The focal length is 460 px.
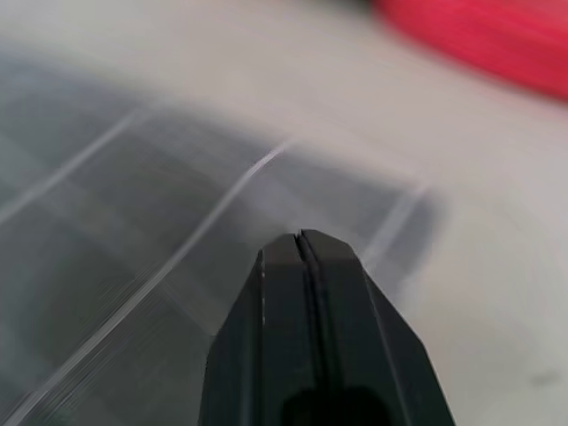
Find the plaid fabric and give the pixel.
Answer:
(51, 248)

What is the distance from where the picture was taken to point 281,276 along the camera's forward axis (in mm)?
71

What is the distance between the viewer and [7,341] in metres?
0.10

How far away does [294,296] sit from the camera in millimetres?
67

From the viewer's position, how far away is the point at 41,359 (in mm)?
102

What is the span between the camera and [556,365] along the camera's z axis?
154 mm

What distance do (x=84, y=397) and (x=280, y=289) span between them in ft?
0.19

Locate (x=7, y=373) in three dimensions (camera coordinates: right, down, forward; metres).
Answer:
(-0.061, 0.035, 0.099)

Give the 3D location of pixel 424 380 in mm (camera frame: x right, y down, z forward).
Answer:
(19, 22, 60)

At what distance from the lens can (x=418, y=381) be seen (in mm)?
60

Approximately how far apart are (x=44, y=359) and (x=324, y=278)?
7.3cm

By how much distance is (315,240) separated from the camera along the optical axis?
0.274ft

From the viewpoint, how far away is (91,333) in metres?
0.11
